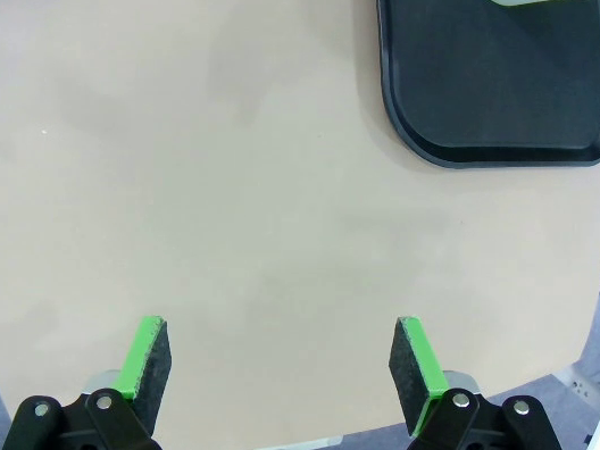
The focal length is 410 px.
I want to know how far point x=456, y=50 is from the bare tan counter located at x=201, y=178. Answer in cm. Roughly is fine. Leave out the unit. 20
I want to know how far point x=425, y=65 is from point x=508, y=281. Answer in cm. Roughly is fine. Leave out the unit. 20
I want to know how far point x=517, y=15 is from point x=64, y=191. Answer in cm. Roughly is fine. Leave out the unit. 37
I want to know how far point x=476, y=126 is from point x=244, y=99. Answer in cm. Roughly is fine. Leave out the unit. 17
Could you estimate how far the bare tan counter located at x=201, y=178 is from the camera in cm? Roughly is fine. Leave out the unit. 26
